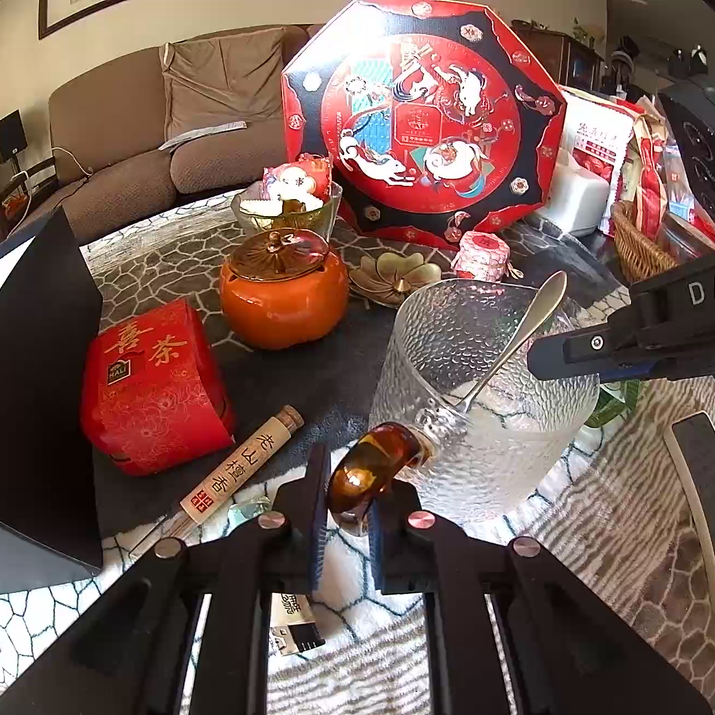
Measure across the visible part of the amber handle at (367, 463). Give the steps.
True span ≈ 1.6 cm
Edges: (352, 446), (388, 486)
Span in pixels = sqrt((388 - 352)^2 + (486 - 446)^2) = 54 px
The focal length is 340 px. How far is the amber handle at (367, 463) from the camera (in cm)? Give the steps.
Distance = focal length * true span / span in pixels = 340 * 1.6 / 54 = 10.1 cm
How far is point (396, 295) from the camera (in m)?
0.263
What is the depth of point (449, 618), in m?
0.048
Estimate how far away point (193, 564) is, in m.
0.066
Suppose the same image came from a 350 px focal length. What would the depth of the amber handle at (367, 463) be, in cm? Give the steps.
Distance = focal length * true span / span in pixels = 350 * 1.6 / 54 = 10.4 cm
